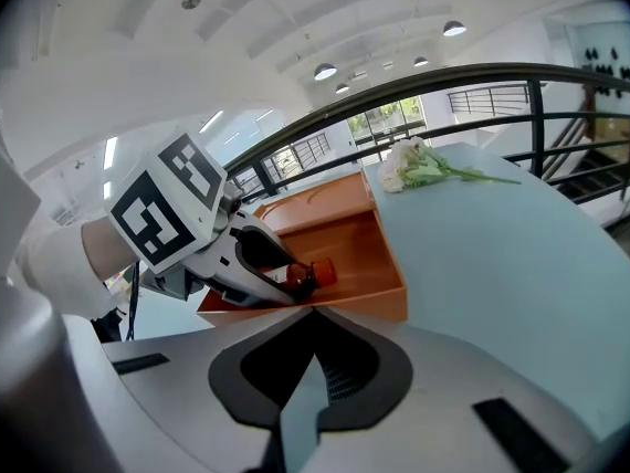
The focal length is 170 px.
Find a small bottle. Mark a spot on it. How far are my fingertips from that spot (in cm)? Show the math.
Where the fingertips would meet: at (309, 301), depth ≈ 10.7 cm
Small bottle: at (297, 280), depth ≈ 17.3 cm
Forward = object depth - fingertip depth = 17.3 - 10.7 = 6.6 cm
Right of the fingertips ≈ -1.6 cm
Down from the fingertips ≈ 0.8 cm
Total distance = √(forward² + right² + down²) = √(6.6² + (-1.6)² + 0.8²) = 6.8 cm
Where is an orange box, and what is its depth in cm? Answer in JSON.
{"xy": [333, 220], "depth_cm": 21.7}
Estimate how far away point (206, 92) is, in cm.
213.3
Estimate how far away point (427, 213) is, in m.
0.25
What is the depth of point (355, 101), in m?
0.53
